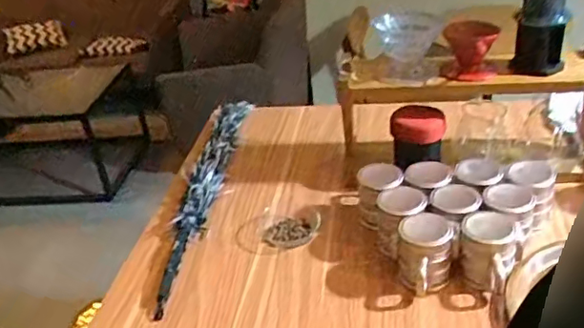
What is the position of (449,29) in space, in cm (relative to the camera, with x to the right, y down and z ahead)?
(23.3, -19.9, 84.0)

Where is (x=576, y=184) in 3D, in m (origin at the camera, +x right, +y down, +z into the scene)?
(0.476, 0.034, 0.952)

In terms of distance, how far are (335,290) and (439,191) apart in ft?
0.70

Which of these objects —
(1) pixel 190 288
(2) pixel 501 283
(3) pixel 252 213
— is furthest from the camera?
(3) pixel 252 213

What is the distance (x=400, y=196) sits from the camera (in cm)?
83.8

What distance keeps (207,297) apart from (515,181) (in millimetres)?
487

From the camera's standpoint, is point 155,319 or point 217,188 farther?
point 217,188

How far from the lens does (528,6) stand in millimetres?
826

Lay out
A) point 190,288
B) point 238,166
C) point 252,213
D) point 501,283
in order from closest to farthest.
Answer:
point 501,283 → point 190,288 → point 252,213 → point 238,166

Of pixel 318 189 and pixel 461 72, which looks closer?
pixel 461 72

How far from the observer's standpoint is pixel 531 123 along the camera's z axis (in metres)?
1.01

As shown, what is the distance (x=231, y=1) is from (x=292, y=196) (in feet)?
6.57

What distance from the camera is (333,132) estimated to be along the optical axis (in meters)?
1.27

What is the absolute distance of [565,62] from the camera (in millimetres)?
892

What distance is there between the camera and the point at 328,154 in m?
1.16

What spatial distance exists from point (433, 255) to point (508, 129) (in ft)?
1.18

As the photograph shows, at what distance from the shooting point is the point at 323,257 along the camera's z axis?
2.877ft

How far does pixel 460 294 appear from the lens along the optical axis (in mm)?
780

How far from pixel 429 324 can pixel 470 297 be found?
7.5 centimetres

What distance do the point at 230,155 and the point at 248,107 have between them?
183 mm

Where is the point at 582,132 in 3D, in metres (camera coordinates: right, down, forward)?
(0.465, -0.051, 0.912)

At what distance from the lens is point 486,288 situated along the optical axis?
0.78m
